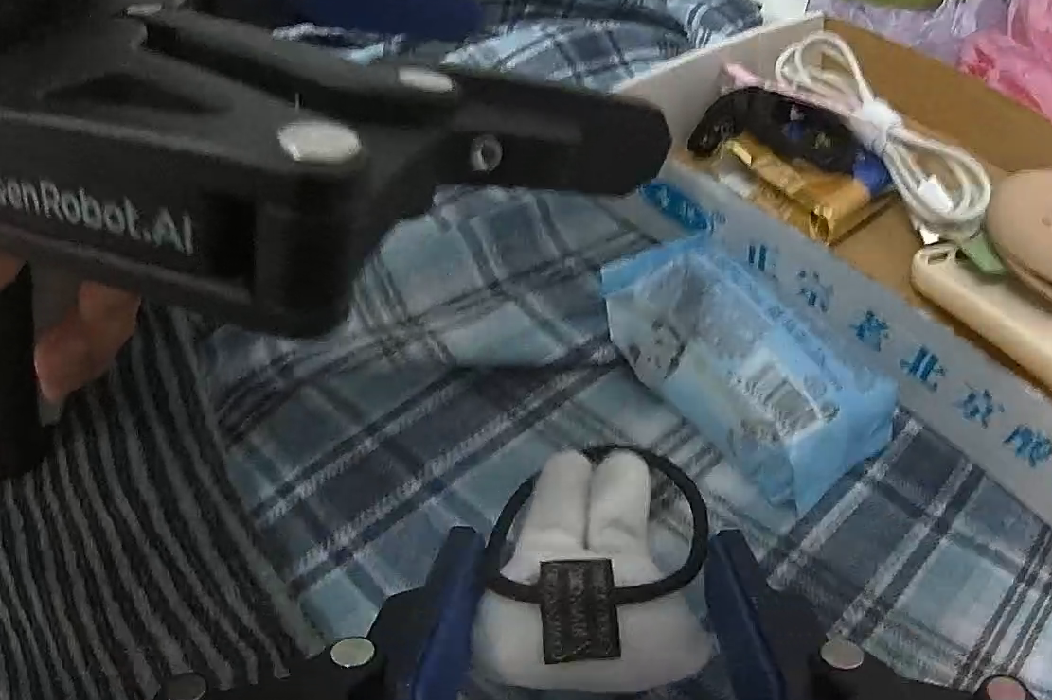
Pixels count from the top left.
**Question:** Grasp planning: width of the blue packet in mm? No need to be exact. Leave out the unit.
**Answer:** 37

**Question:** The blue packet at x=704, y=330 to the cardboard box at x=856, y=291, how far in mm? No need to be exact. Leave out the unit.
**Answer:** 42

**Question:** the depth at the blue packet in mm? No need to be exact. Leave out the unit.
**Answer:** 141

**Question:** please estimate depth for the cardboard box at x=856, y=291
In mm, please. No need to be exact. Leave out the unit.
**Answer:** 138

